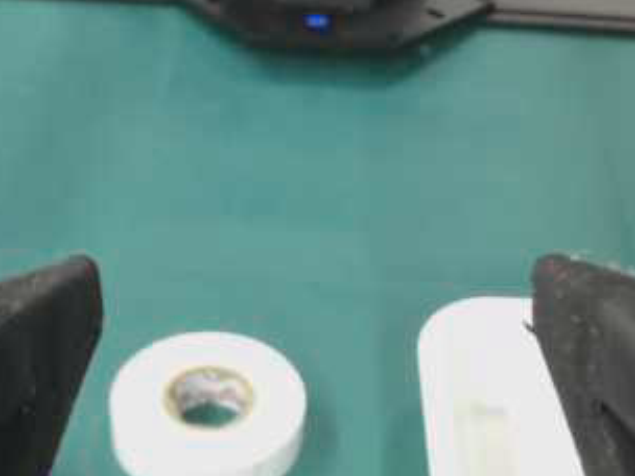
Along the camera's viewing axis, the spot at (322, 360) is 0.563 metres out.
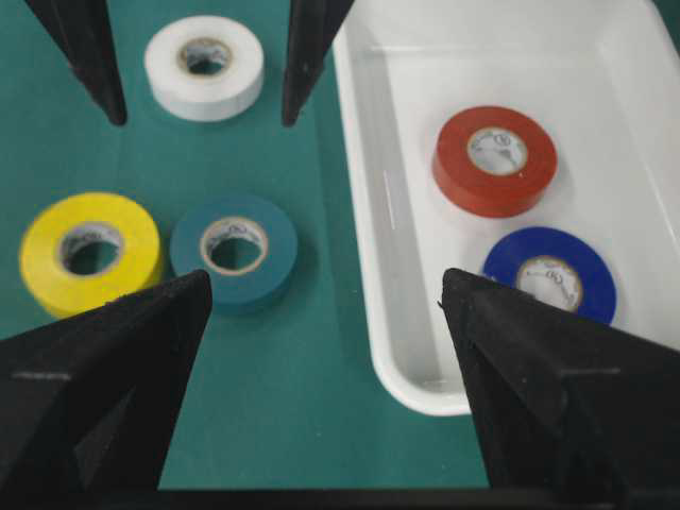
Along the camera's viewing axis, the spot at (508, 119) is 0.424 metres out.
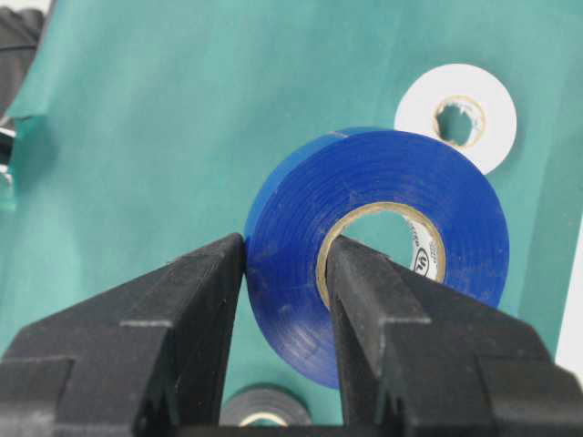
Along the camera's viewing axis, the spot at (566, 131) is 0.393 metres out.
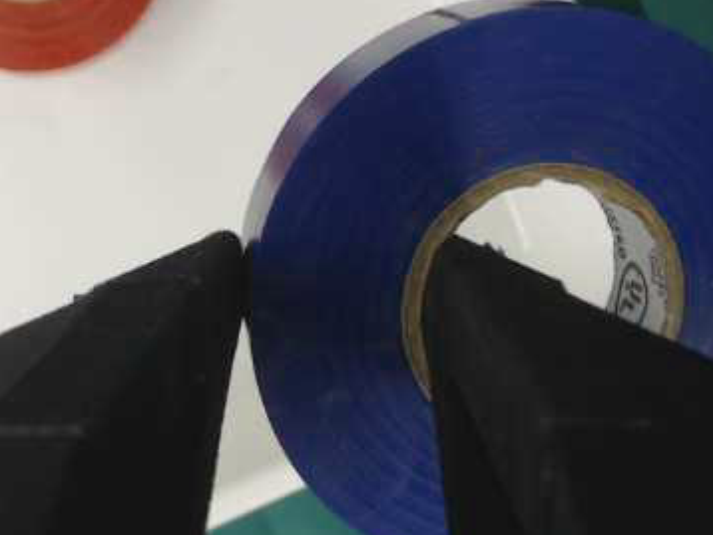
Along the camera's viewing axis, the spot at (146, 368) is 0.112 metres out.
